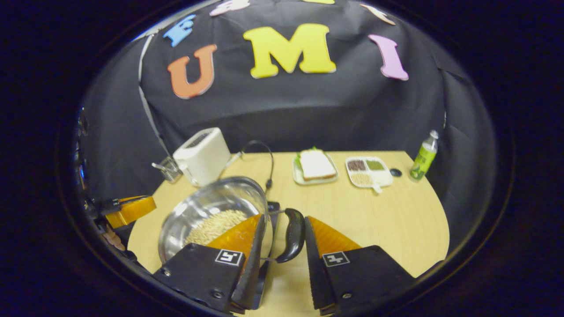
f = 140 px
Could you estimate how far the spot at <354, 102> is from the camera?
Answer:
52.2 cm, roughly.
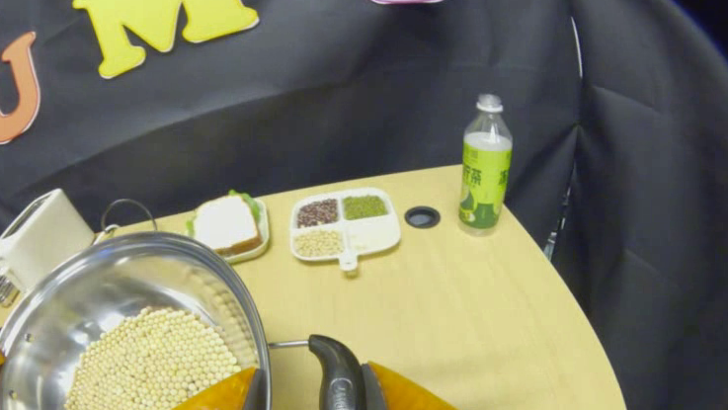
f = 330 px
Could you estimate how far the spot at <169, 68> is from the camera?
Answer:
50.2 cm, roughly.
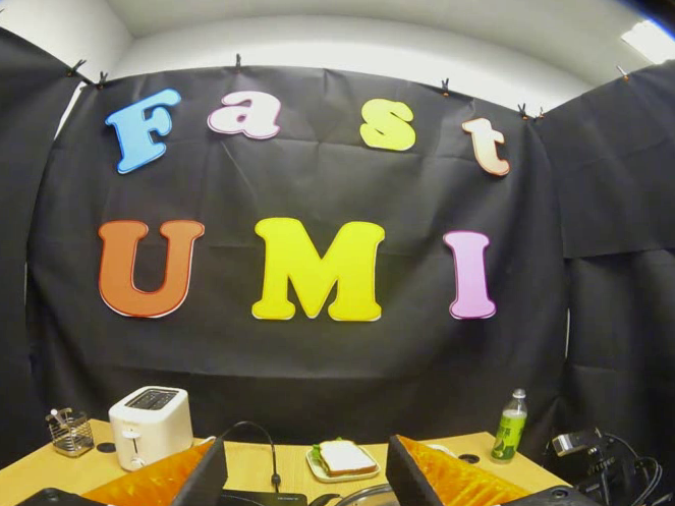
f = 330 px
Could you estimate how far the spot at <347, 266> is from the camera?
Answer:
86.7 cm, roughly.
